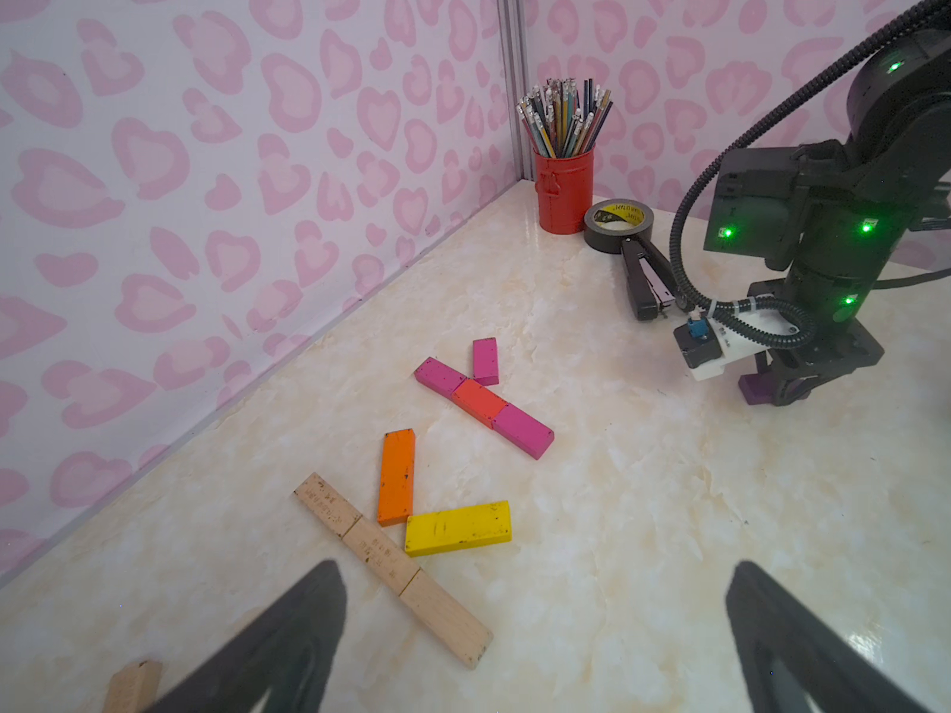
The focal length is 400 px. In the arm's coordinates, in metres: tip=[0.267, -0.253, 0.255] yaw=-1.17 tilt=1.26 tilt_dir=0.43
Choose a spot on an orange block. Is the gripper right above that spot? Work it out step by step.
Orange block: at (399, 451)
Where the gripper would land: (570, 711)
Gap right in the image ≈ -0.159 m
Gap up in the image ≈ 0.189 m
Image right, in the arm's axes = (cos(yaw), sin(yaw)) = (cos(-1.17), sin(-1.17)) = (0.390, -0.921)
Image up, in the arm's axes = (-sin(yaw), cos(yaw)) = (0.921, 0.390)
Move = gap right × image right + gap up × image up = -0.159 × (0.390, -0.921) + 0.189 × (0.921, 0.390) = (0.112, 0.220) m
Goal = tip + move = (0.267, -0.253) + (0.112, 0.220) = (0.379, -0.033) m
Length of the move = √(0.112² + 0.220²) = 0.247 m
Lined up (within 0.02 m)? 0.247 ≥ 0.02, so no
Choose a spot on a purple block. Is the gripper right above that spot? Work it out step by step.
Purple block: at (513, 424)
Where the gripper would land: (570, 711)
Gap right in the image ≈ -0.043 m
Gap up in the image ≈ 0.213 m
Image right, in the arm's axes = (cos(yaw), sin(yaw)) = (cos(-1.17), sin(-1.17)) = (0.390, -0.921)
Image up, in the arm's axes = (-sin(yaw), cos(yaw)) = (0.921, 0.390)
Move = gap right × image right + gap up × image up = -0.043 × (0.390, -0.921) + 0.213 × (0.921, 0.390) = (0.179, 0.123) m
Goal = tip + move = (0.267, -0.253) + (0.179, 0.123) = (0.446, -0.130) m
Length of the move = √(0.179² + 0.123²) = 0.217 m
Lined up (within 0.02 m)? 0.217 ≥ 0.02, so no
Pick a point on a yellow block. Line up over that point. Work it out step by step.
Yellow block: at (478, 526)
Where the gripper would land: (570, 711)
Gap right in the image ≈ -0.072 m
Gap up in the image ≈ 0.115 m
Image right, in the arm's axes = (cos(yaw), sin(yaw)) = (cos(-1.17), sin(-1.17)) = (0.390, -0.921)
Image up, in the arm's axes = (-sin(yaw), cos(yaw)) = (0.921, 0.390)
Move = gap right × image right + gap up × image up = -0.072 × (0.390, -0.921) + 0.115 × (0.921, 0.390) = (0.078, 0.111) m
Goal = tip + move = (0.267, -0.253) + (0.078, 0.111) = (0.345, -0.142) m
Length of the move = √(0.078² + 0.111²) = 0.136 m
Lined up before the move (within 0.02 m)? 0.136 ≥ 0.02, so no
